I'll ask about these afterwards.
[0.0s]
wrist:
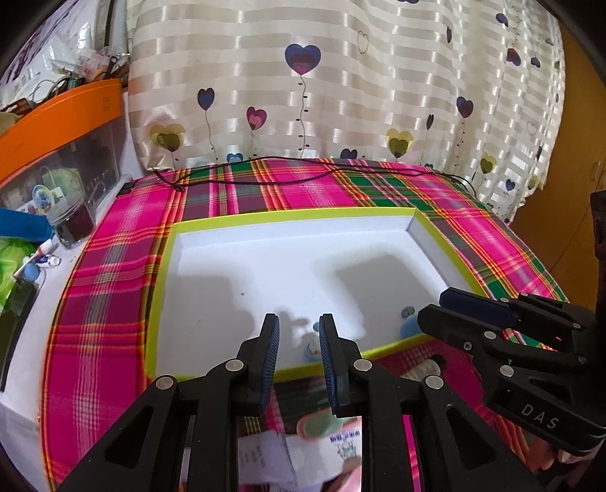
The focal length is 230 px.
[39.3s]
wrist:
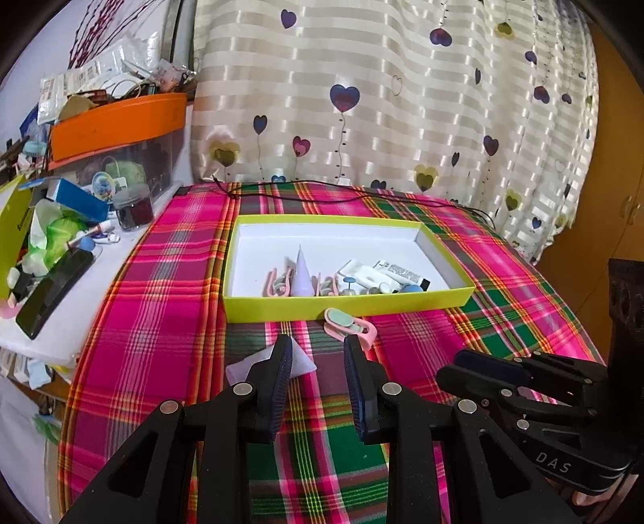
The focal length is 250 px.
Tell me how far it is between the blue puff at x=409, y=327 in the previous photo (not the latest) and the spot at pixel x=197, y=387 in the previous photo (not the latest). 6.0 inches
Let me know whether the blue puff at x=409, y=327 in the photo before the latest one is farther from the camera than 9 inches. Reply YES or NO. NO
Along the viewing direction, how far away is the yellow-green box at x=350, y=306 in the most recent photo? 9.1 inches
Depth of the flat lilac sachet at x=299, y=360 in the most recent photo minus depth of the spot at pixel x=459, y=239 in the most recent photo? -9.4 inches
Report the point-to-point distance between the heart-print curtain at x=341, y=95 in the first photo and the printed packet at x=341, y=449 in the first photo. 20.2 inches
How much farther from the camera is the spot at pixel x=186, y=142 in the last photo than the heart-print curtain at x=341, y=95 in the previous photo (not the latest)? 3.7 inches
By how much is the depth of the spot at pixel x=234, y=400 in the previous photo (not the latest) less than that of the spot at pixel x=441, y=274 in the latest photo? 10.2 inches
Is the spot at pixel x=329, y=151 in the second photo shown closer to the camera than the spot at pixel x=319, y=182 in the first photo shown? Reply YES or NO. NO
